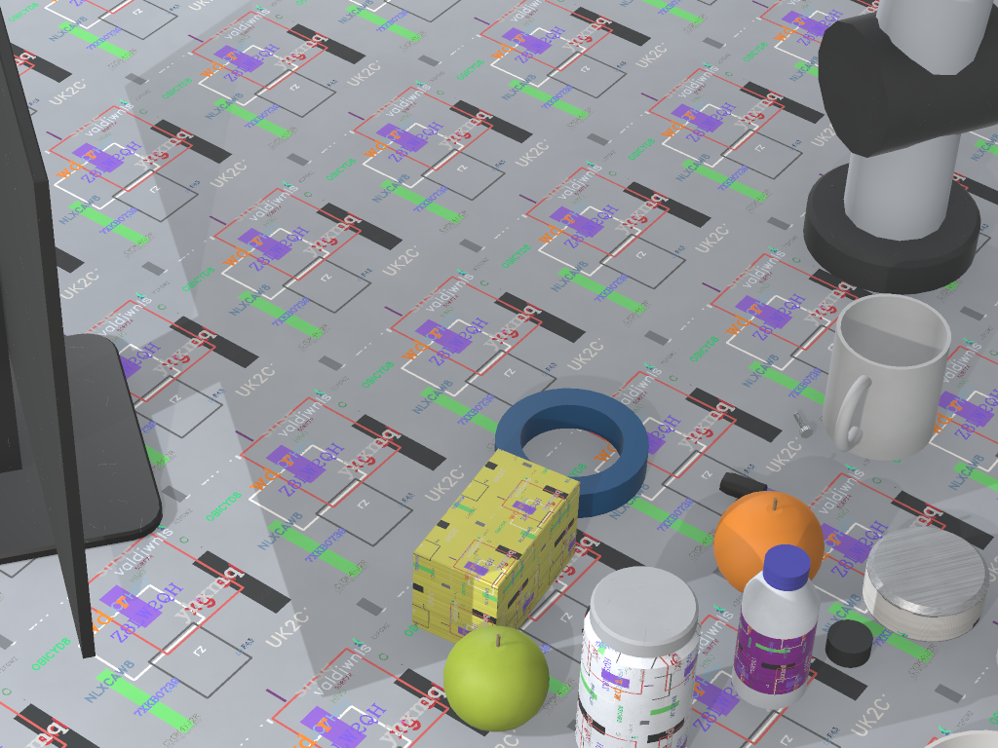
the can located at (926, 583) depth value (centimeters) = 186
range the jar located at (638, 661) to the bottle located at (777, 630) (centimeters) = 12
the bottle located at (777, 630) camera distance (centimeters) = 177
